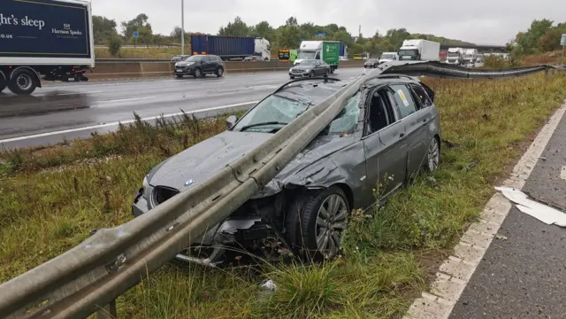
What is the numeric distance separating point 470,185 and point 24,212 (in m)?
5.41

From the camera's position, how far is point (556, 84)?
16.5m

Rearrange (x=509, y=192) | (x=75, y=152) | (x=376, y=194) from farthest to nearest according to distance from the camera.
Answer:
1. (x=75, y=152)
2. (x=509, y=192)
3. (x=376, y=194)

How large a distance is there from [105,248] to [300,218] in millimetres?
1739

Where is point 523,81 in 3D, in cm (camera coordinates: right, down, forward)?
(1034, -337, 1844)

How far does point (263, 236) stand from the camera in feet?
10.7

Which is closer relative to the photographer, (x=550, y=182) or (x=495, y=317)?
(x=495, y=317)

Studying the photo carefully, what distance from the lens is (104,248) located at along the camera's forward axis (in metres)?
1.97

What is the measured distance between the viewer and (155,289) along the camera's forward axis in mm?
3031

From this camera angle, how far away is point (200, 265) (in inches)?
130

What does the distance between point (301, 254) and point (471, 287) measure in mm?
1285

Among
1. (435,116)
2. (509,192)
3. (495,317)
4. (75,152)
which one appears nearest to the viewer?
(495,317)

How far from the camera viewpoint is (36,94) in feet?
64.2

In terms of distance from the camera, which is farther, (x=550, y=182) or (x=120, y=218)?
(x=550, y=182)

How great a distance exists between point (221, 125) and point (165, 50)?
245 ft

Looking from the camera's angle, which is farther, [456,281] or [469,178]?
[469,178]

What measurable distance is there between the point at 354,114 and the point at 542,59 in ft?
177

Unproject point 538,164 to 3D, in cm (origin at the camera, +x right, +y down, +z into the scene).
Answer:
(395, 8, 663)

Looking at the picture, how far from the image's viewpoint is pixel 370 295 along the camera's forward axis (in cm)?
296

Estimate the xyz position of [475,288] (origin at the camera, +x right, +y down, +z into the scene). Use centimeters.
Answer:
(140, 94, 312)

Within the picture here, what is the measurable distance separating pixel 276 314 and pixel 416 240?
1655 mm

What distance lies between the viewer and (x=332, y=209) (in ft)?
12.1

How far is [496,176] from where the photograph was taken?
587 centimetres
